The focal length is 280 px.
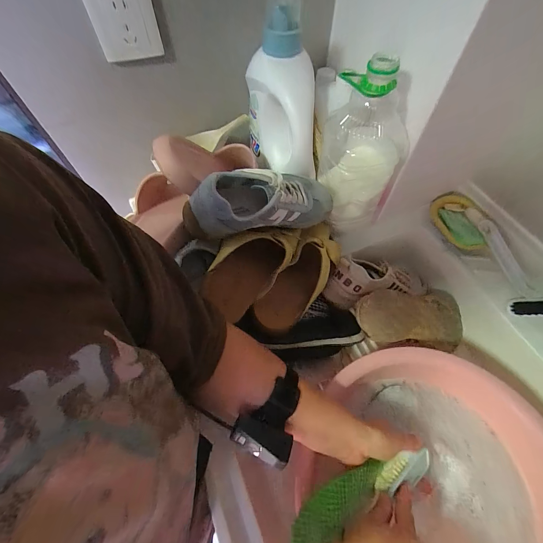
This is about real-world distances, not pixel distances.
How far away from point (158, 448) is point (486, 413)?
48.9cm

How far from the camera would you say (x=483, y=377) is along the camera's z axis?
43.8cm

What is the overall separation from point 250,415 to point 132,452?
17.1cm

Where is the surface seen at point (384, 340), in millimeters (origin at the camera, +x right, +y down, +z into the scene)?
(209, 127, 513)

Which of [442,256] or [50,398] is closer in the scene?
[50,398]

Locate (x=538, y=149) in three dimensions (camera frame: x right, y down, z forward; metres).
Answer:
(0.460, -0.210, 0.481)

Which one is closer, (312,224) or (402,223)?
(312,224)

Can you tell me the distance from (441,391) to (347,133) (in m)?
0.441

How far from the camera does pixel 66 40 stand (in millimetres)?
421

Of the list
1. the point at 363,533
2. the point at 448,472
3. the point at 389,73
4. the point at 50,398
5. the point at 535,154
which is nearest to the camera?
the point at 50,398

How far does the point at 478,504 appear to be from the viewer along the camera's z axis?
0.399m

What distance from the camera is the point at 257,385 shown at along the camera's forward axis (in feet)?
1.155

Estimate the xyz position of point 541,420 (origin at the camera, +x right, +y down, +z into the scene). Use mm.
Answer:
(396, 218, 409)

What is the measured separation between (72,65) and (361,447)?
2.368ft

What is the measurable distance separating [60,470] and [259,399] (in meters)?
0.221

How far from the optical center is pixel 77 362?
167mm

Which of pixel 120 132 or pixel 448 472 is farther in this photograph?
pixel 120 132

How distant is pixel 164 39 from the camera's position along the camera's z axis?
0.454 meters

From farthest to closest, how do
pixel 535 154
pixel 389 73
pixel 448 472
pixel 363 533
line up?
1. pixel 535 154
2. pixel 448 472
3. pixel 389 73
4. pixel 363 533

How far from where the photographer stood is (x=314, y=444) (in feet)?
1.163

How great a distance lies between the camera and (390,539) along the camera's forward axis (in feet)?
0.950

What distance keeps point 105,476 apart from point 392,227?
1.985 ft

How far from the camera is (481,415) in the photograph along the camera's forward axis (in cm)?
43.9
